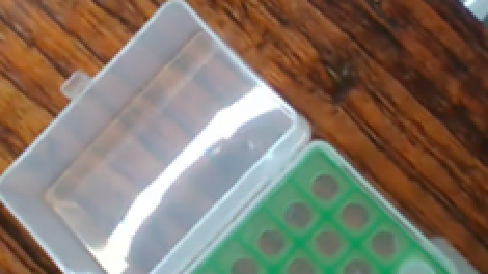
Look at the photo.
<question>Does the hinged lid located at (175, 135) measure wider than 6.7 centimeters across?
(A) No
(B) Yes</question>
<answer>(B)</answer>
